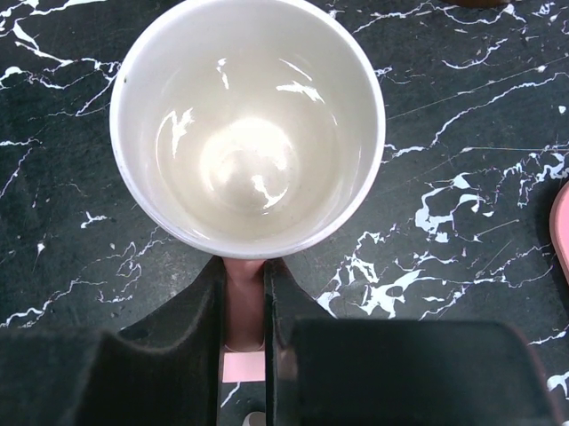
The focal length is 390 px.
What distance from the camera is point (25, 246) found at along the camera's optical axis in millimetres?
218

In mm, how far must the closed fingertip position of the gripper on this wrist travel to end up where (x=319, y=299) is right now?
87

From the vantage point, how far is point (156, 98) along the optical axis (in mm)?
122

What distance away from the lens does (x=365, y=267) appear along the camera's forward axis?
0.224m

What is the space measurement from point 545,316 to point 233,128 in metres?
0.209

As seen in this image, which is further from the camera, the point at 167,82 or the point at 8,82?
the point at 8,82

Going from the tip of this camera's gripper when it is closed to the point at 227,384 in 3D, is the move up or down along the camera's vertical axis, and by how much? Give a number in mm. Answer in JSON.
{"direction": "down", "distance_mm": 80}

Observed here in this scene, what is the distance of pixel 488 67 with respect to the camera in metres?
0.231

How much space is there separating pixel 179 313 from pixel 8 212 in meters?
0.194

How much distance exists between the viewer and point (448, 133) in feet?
0.750

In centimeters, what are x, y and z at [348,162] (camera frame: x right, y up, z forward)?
(2.1, 1.6, 12.7)

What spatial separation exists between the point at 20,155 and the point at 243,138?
6.18 inches

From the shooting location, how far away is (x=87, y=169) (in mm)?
221

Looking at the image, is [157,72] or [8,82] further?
[8,82]

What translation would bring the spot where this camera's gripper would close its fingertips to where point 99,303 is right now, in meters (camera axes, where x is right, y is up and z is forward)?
(-0.093, -0.033, 0.070)

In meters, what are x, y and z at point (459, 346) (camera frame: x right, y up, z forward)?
(0.015, -0.011, 0.033)

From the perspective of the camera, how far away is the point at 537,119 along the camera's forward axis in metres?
0.231

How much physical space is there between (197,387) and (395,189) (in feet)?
0.589

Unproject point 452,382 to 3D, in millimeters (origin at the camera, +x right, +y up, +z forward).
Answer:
(13, -14, 31)

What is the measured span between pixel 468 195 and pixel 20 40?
11.05 inches

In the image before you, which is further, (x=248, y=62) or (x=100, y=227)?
(x=100, y=227)

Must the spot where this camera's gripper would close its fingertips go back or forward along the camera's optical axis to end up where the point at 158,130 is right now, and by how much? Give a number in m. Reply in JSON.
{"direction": "back", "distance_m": 0.022}

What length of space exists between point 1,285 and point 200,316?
20.1 centimetres

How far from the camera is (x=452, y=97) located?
0.753ft

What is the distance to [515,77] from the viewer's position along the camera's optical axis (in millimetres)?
231
